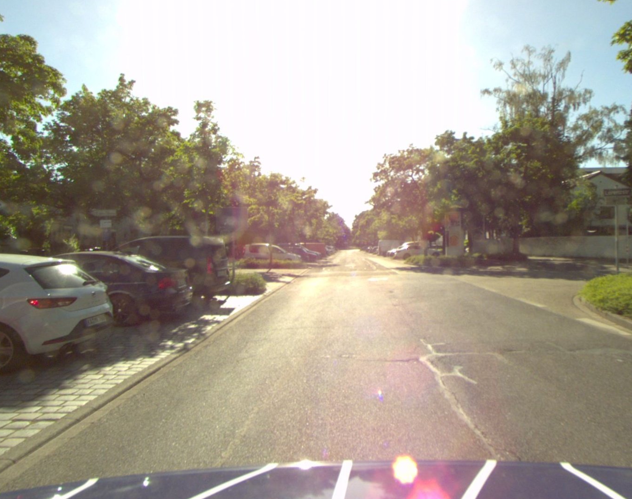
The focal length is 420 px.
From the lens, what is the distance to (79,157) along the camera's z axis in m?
22.5

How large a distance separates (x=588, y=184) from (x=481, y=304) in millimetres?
35199

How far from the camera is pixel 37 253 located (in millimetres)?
26959

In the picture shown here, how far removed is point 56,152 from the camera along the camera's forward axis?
21860 mm

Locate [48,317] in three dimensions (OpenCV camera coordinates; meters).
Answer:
(-3.28, 0.85, 5.54)

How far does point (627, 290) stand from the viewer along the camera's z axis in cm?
837

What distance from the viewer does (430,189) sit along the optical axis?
98.7 feet

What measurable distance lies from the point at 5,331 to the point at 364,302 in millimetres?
8033

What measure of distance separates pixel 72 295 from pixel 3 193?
68.9 ft

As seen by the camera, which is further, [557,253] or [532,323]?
[557,253]

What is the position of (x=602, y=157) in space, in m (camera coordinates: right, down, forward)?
(22.47, -7.11, 31.41)

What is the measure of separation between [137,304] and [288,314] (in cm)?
336

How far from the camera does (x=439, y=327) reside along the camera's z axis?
7868 mm

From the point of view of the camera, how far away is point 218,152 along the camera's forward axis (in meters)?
13.7

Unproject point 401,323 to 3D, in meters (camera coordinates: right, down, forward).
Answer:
(1.77, 1.50, 8.46)

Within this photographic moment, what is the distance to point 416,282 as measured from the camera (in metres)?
16.3

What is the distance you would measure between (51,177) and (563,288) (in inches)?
989

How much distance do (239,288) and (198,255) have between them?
280 cm

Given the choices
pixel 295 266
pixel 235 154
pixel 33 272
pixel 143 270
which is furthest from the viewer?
pixel 295 266

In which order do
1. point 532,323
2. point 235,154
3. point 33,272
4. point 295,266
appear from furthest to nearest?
point 295,266
point 235,154
point 532,323
point 33,272

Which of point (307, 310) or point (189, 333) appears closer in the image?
point (189, 333)

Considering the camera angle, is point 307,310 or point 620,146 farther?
point 620,146

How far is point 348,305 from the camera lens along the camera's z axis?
1118 cm
